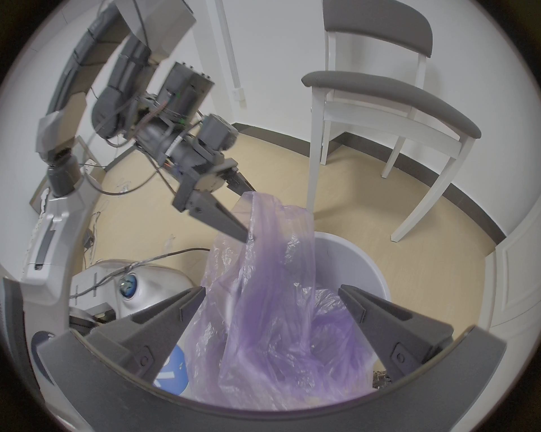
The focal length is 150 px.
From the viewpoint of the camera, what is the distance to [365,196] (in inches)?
22.06

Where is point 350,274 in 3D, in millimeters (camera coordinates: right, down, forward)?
(141, 103, 227)

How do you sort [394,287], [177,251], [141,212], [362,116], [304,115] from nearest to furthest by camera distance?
1. [362,116]
2. [394,287]
3. [177,251]
4. [304,115]
5. [141,212]

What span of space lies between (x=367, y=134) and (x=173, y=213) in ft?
3.724

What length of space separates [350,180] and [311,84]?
1.747 feet

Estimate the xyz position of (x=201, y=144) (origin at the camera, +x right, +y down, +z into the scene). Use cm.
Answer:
(-7.7, -7.9, 14.4)

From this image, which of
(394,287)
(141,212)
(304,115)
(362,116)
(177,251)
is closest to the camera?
(362,116)

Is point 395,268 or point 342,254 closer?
point 342,254

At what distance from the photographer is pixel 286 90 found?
1.923 ft

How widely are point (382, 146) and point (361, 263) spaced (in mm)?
810

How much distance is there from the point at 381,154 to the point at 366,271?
2.695 ft

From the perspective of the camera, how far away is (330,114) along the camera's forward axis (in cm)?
23.6

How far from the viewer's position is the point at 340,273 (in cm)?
25.2

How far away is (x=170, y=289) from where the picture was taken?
189 mm

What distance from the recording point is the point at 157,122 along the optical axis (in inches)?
5.12

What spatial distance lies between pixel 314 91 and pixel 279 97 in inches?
23.45

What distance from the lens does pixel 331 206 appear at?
554 mm

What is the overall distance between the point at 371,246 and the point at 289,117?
0.725 meters

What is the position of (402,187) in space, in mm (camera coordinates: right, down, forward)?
(654, -144, 564)

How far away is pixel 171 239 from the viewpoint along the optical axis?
1.838 ft

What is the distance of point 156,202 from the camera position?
2.409 feet

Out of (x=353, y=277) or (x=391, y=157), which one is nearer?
(x=353, y=277)

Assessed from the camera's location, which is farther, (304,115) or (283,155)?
(283,155)
